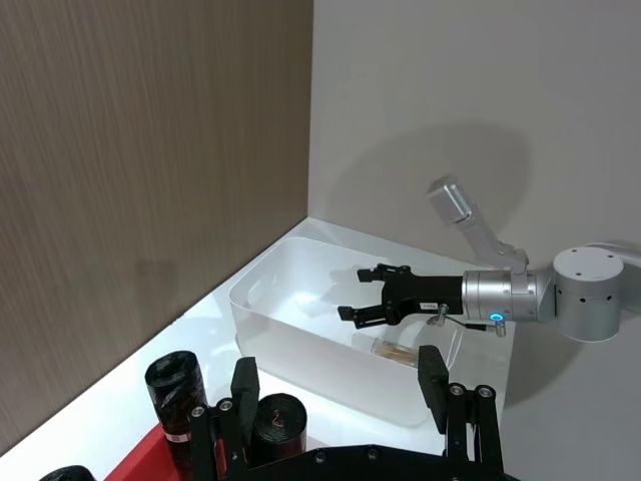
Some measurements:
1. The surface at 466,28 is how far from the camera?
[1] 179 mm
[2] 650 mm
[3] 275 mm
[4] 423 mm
2
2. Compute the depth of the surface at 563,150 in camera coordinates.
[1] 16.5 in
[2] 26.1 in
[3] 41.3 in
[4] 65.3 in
2
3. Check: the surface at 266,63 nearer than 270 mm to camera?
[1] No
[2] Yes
1
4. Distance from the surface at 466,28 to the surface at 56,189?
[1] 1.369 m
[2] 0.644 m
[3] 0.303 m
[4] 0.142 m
2
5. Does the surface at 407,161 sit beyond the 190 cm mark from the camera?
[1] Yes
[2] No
2
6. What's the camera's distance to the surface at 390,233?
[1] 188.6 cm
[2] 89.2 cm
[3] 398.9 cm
2
